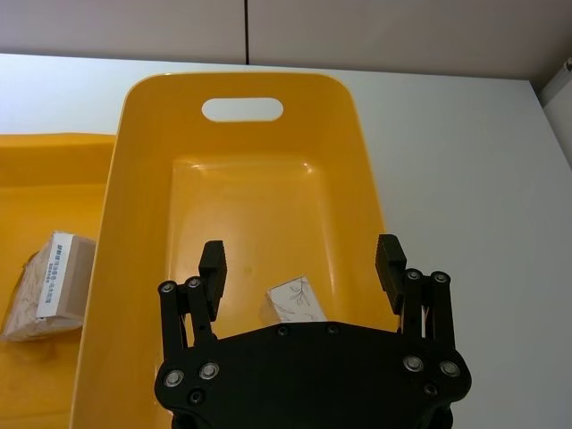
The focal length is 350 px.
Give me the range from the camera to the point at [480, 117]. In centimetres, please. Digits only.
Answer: 49.2
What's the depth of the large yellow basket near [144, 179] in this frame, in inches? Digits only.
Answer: 13.0
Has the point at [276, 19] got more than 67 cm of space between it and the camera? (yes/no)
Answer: No
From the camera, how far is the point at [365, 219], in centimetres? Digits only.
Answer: 29.4
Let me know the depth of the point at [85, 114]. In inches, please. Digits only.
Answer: 18.0
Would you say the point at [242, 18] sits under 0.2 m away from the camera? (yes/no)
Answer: No
